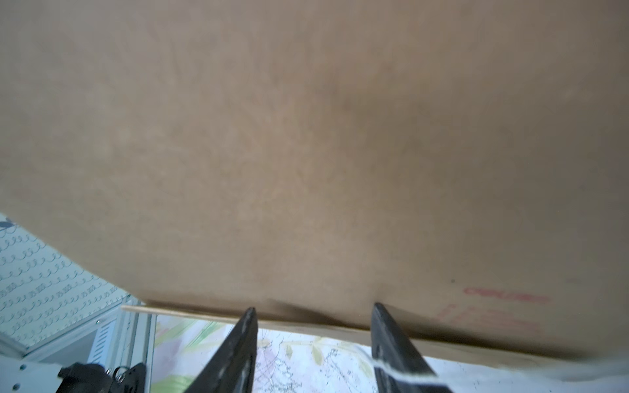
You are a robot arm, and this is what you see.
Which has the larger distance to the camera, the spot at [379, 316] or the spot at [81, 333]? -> the spot at [81, 333]
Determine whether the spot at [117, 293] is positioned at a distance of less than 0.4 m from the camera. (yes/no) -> no
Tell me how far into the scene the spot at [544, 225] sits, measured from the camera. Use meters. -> approx. 0.054 m
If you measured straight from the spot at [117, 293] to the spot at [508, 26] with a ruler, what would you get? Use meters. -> approx. 0.784 m
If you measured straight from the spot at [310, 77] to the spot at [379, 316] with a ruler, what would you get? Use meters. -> approx. 0.083 m
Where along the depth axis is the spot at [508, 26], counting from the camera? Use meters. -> approx. 0.034 m
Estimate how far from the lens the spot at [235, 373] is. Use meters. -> approx. 0.070 m
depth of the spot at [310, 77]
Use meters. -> approx. 0.041 m
